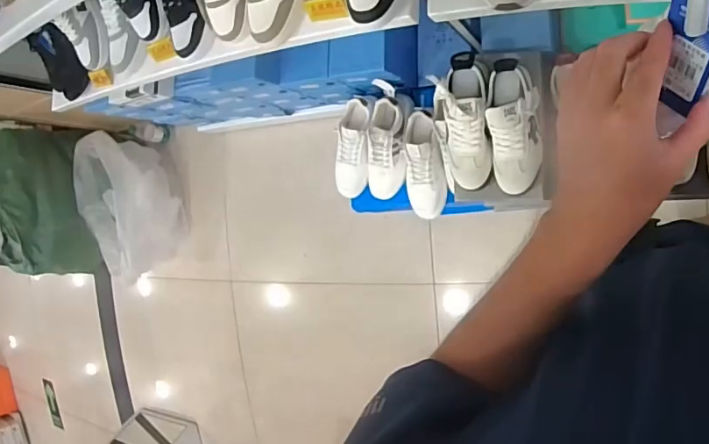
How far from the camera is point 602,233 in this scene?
1.032 ft

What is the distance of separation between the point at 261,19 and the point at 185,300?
4.863 ft

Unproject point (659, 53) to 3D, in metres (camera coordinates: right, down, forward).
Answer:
(0.184, -0.107, 0.284)

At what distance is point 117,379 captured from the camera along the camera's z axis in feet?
7.937

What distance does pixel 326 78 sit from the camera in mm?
1306

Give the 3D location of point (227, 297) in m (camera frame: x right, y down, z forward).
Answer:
(-0.488, 0.276, 1.977)

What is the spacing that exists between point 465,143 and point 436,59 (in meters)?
0.462

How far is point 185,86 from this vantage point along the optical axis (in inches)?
52.82

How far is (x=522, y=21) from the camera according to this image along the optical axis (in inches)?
41.57

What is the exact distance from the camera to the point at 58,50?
108.1 centimetres

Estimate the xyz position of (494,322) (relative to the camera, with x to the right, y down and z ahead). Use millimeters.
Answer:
(101, 75, 385)

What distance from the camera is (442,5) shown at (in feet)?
2.582

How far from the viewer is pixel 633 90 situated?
0.279 metres

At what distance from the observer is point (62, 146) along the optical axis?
6.332 feet
